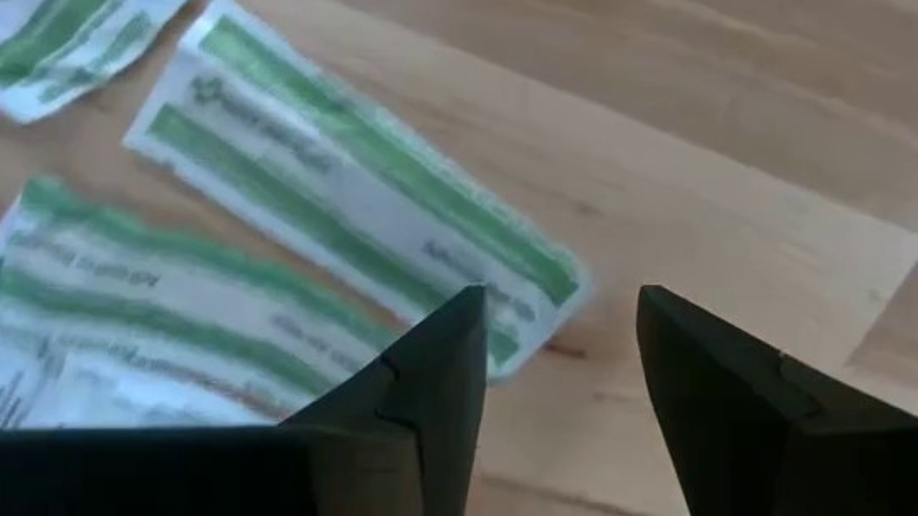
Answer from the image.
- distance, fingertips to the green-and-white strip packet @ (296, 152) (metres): 0.062
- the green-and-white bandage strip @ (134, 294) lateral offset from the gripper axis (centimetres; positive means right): -9.3
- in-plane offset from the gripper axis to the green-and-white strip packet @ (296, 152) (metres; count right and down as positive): [-0.054, -0.029]
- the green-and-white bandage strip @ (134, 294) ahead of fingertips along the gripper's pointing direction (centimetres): 0.6
